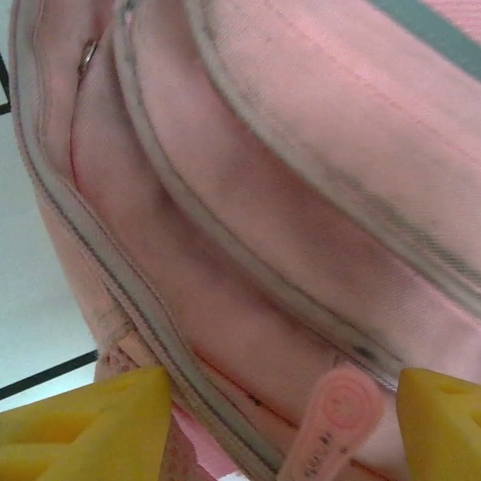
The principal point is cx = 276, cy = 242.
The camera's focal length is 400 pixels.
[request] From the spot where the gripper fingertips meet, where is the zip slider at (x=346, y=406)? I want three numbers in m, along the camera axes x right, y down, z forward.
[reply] [0.012, -0.002, -0.017]
